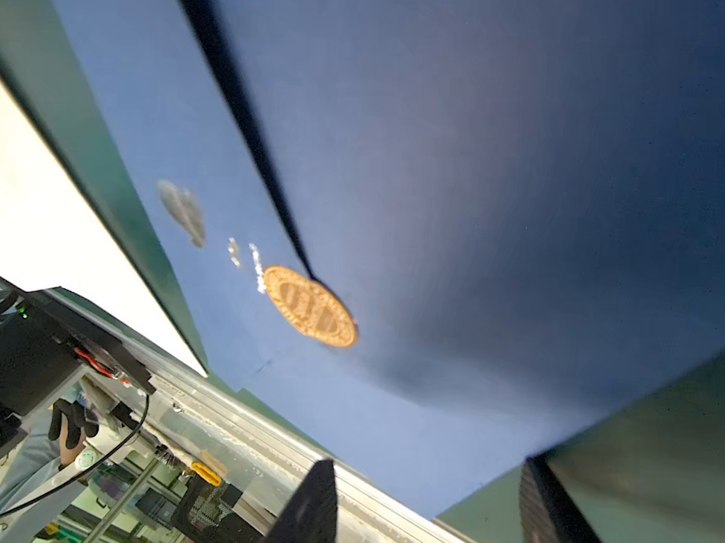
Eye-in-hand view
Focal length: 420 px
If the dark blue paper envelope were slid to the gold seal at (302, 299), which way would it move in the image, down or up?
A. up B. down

B.

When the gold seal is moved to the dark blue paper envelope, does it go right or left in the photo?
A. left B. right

B.

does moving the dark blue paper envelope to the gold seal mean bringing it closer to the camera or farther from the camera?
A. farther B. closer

A.

